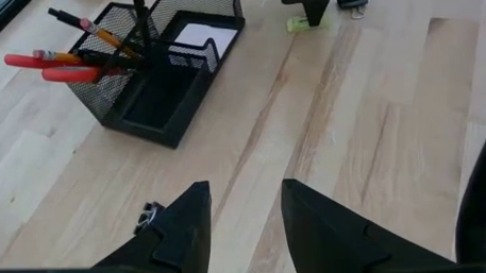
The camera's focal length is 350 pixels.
How far left/right must the TCP travel to sit in line with the organizer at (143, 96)? Report lengths in cm.
9.2 cm left
Should the TCP slide left or right to align with the yellow-green eraser-like block?
right
Which vertical adjustment, up or down in the camera picture, aims the jaws straight at the yellow-green eraser-like block?
up
How much farther forward along the gripper's pointing direction is the yellow-green eraser-like block than the fingertips? Report lengths in cm.
~36.0 cm
